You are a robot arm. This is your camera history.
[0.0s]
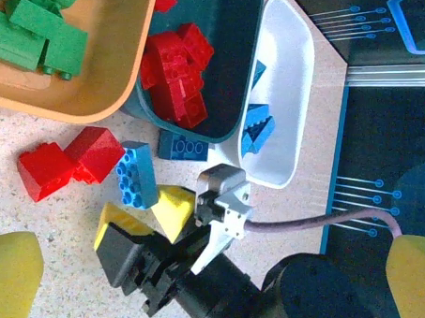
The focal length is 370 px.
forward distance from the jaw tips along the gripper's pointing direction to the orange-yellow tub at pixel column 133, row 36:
8.8 inches.
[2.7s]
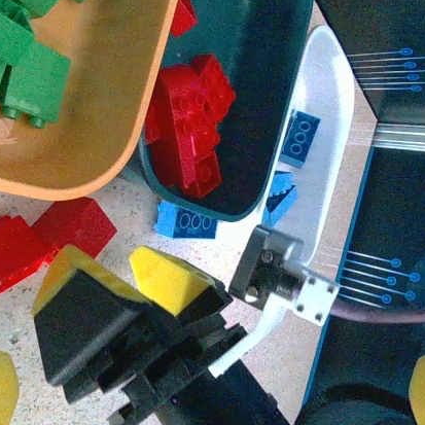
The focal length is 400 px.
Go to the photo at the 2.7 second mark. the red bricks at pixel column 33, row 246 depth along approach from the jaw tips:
5.2 inches.
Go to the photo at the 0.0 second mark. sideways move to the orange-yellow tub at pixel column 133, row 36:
Left by 2.6 inches.
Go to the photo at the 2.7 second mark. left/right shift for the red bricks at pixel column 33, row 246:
Left by 4.1 inches.
